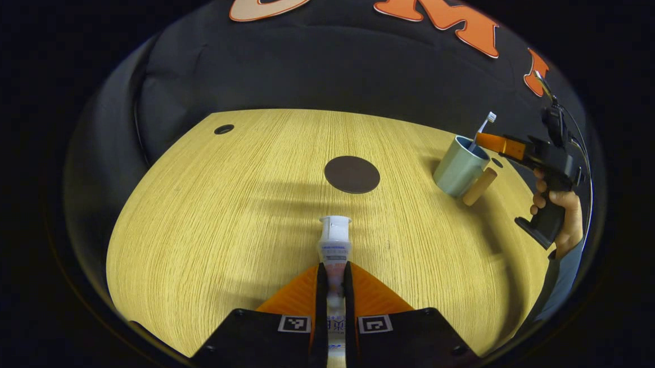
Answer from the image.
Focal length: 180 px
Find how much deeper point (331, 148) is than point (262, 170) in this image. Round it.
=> 0.07m.
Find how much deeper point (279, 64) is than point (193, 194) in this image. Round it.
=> 0.10m.
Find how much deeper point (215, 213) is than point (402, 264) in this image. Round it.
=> 0.04m.
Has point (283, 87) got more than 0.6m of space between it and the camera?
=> Nope.
